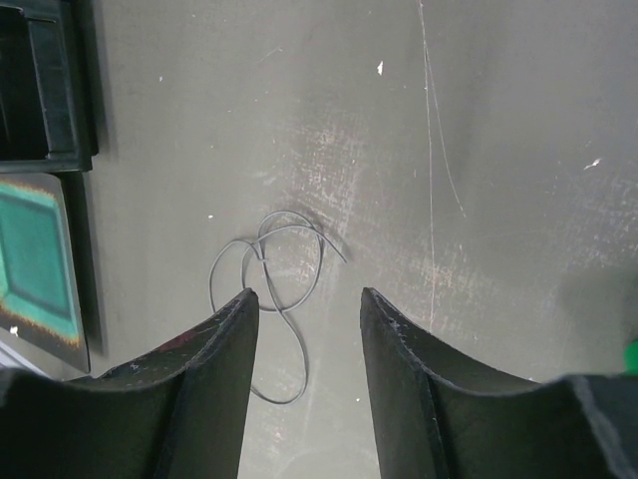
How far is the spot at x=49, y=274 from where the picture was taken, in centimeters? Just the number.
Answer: 40.9
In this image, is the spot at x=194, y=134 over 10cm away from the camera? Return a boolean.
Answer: true
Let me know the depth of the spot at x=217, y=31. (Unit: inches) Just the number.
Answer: 9.9
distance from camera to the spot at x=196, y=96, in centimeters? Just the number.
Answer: 27.2
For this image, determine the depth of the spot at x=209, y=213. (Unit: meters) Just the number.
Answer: 0.293
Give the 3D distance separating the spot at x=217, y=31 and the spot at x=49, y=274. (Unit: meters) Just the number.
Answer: 0.320
